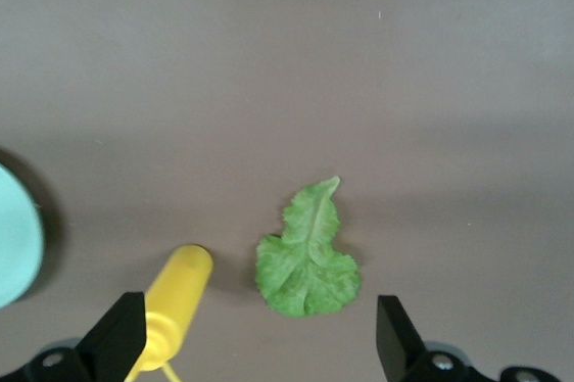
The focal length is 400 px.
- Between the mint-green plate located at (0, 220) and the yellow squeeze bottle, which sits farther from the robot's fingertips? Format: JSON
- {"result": "mint-green plate"}
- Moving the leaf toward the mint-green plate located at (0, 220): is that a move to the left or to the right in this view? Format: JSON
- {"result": "left"}
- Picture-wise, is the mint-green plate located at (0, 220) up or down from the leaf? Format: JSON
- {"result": "up"}
